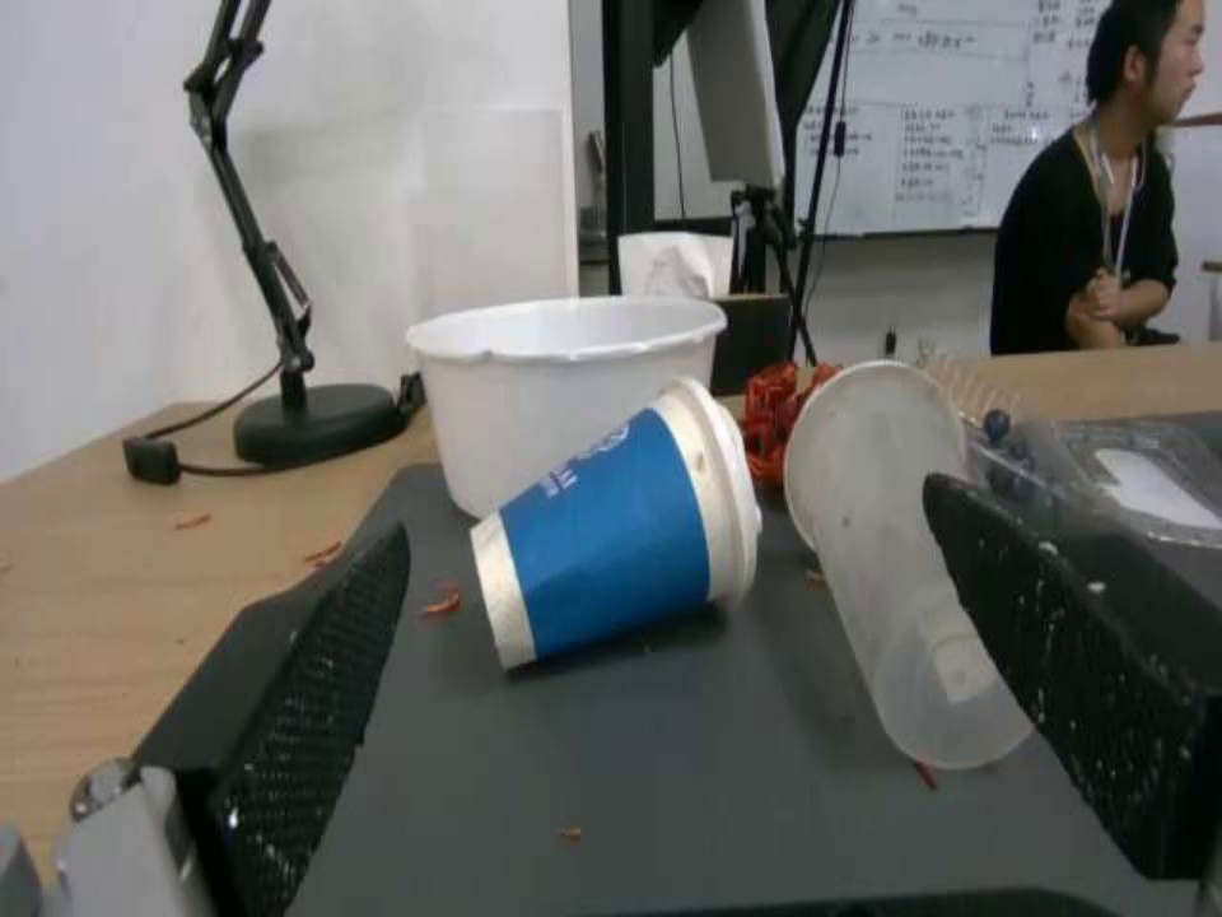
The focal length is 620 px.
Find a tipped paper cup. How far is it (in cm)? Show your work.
Pixel: (618, 536)
Endpoints: (474, 562), (752, 480)
Span in pixels = sqrt((752 - 474)**2 + (562 - 480)**2) = 290 px
Actual span ~ 12.3 cm
Depth = focal length * actual span / span in pixels = 620 * 12.3 / 290 = 26.3 cm
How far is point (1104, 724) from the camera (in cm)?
7.7
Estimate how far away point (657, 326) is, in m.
0.521
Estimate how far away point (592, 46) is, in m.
2.351
